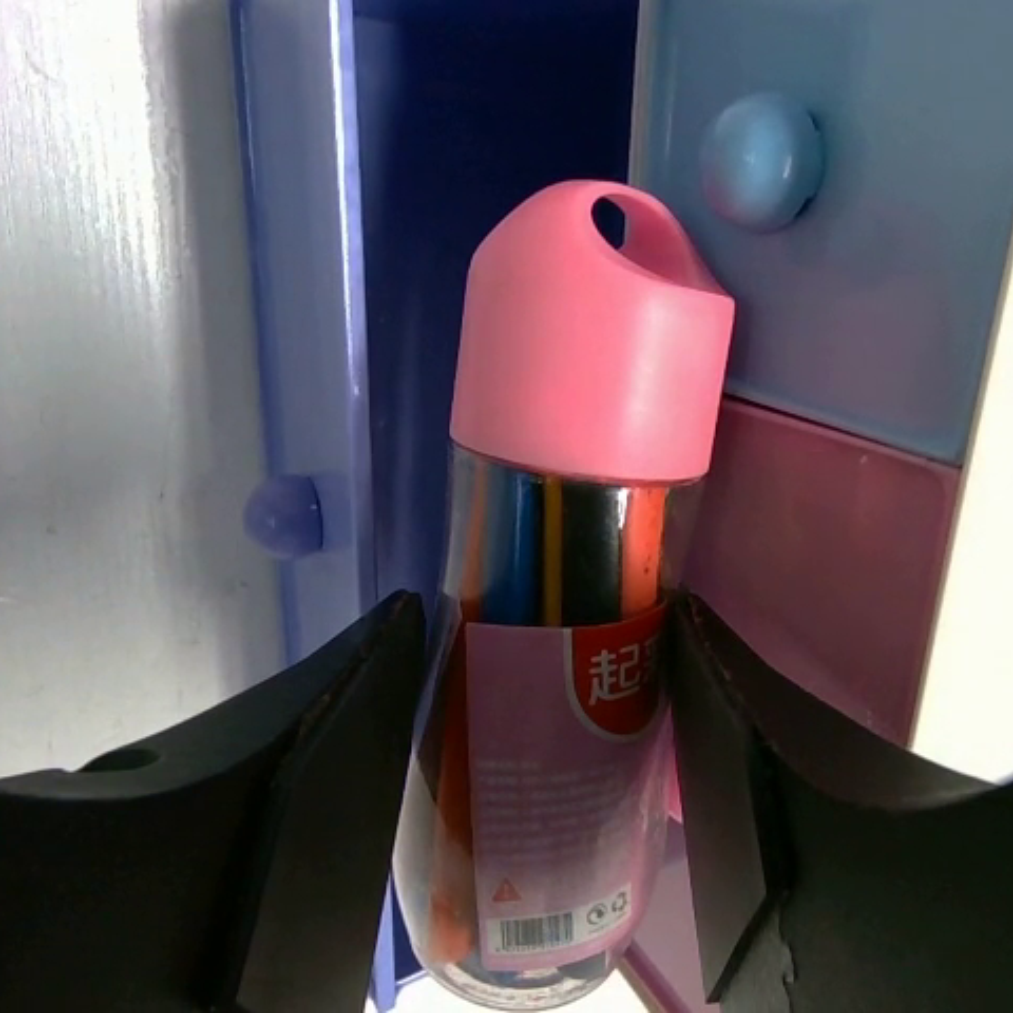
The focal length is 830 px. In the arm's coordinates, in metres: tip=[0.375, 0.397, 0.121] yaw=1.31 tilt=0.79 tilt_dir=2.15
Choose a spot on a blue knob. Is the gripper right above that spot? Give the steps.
Blue knob: at (765, 146)
Going straight down, the gripper lands at: (546, 611)
Gap right in the picture ~ 0.023 m
Gap up in the picture ~ 0.077 m
Picture right, in the arm's axes = (cos(yaw), sin(yaw)) = (cos(1.31), sin(1.31)) = (0.258, 0.966)
Picture up, in the arm's axes = (-sin(yaw), cos(yaw)) = (-0.966, 0.258)
Move = gap right * picture right + gap up * picture up = 0.023 * (0.258, 0.966) + 0.077 * (-0.966, 0.258) = (-0.068, 0.042) m
Goal = tip + move = (0.375, 0.397) + (-0.068, 0.042) = (0.307, 0.439) m
Distance to move = sqrt((-0.068)**2 + 0.042**2) = 0.080 m
Lined up (within 0.02 m)? 0.080 >= 0.02, so no
